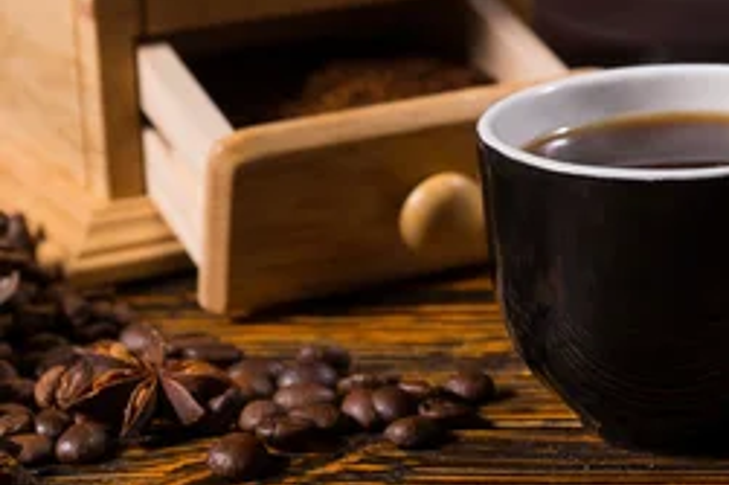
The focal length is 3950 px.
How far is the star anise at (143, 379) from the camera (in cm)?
87.6
